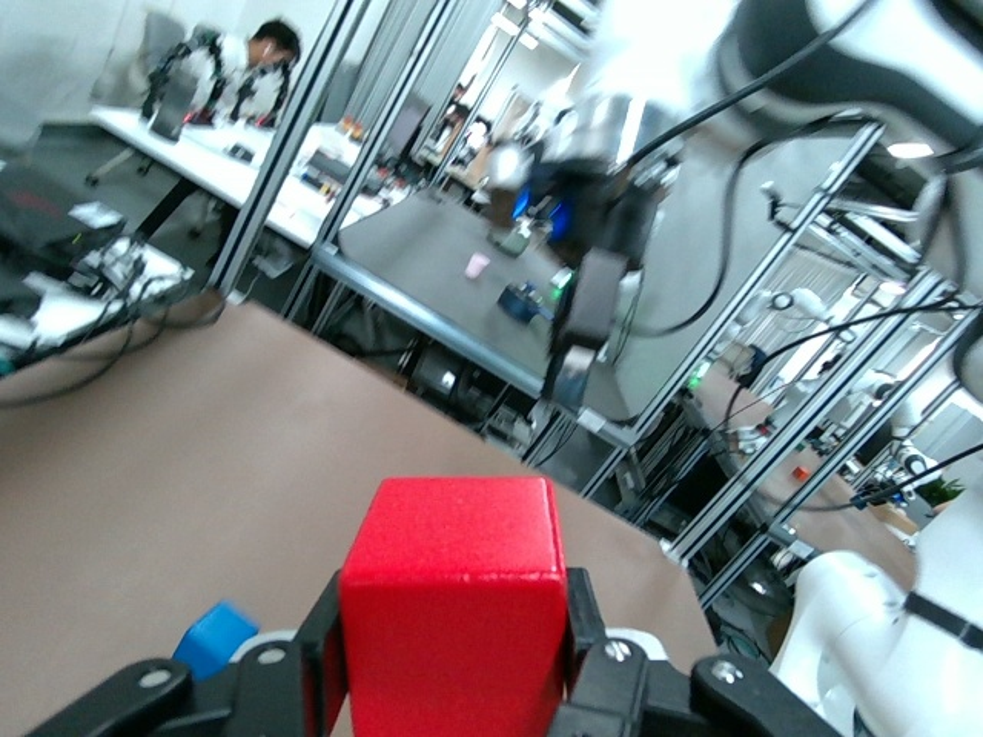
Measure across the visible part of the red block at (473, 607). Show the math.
True size ≈ 4.8 cm
Endpoints: (341, 607), (565, 607)
Apparent size = 565 − 341 = 224 px
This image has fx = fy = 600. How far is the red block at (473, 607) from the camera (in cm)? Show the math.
Distance from the camera = focal length × true size ÷ apparent size = 600 × 4.8 ÷ 224 = 12.9 cm
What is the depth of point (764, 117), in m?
0.415
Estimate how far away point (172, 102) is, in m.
1.586
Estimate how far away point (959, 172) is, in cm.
39.6
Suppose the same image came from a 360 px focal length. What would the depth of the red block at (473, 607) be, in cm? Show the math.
Distance from the camera = focal length × true size ÷ apparent size = 360 × 4.8 ÷ 224 = 7.7 cm
